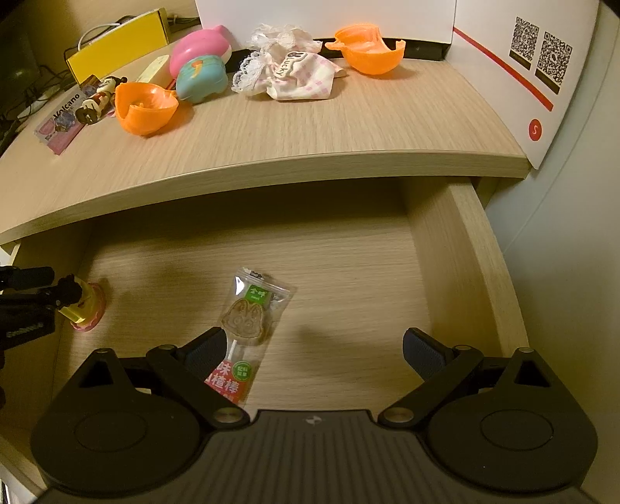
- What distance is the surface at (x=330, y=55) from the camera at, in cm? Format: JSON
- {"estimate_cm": 19.5}
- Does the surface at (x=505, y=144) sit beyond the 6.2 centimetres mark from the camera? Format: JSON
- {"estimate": true}
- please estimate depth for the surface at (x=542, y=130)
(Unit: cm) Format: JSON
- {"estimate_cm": 10.0}
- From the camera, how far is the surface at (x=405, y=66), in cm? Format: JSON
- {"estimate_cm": 18.3}
